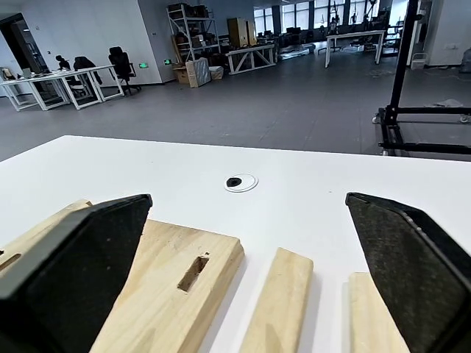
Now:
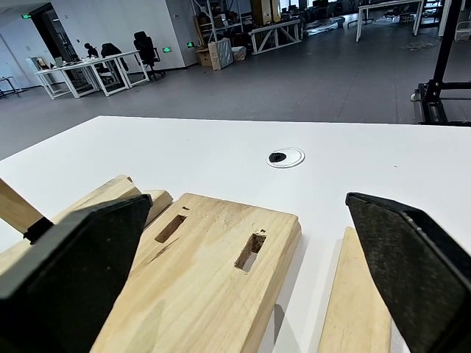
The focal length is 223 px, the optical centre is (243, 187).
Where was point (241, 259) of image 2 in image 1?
[185, 281]
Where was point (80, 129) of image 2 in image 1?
[44, 148]
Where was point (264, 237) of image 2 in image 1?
[207, 259]
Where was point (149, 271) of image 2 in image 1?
hidden
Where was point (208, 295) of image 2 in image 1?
[150, 315]
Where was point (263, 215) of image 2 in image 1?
[209, 239]
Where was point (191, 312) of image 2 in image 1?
[133, 331]
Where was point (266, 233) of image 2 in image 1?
[210, 255]
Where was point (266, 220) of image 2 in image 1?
[211, 243]
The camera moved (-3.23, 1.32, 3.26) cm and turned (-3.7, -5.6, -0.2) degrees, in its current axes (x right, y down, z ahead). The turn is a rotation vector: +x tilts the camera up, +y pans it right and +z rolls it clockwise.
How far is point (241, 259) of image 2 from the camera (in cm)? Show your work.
Match in image 1: (185, 281)
Lens distortion: small
With the camera's turn undone = (185, 281) rotated by (3.7, 5.6, 0.2) degrees = (209, 263)
Shift in x = 209 - 241 = -32 px
Pixels from centre = 209 - 243 = -34 px
Depth = (focal length * move right - pixels from centre * move ahead) / shift = (223 * (-3.23) - (-34) * 3.26) / (-32) = (-720.29 - (-110.84)) / (-32) = -609.45 / (-32) = 19.0 cm
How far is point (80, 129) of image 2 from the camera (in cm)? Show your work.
Match in image 1: (44, 148)
Lens distortion: small
With the camera's turn undone = (44, 148) rotated by (3.7, 5.6, 0.2) degrees = (78, 136)
Shift in y = 136 - 129 = 7 px, too small to triangulate
Depth ~ 66.7 cm
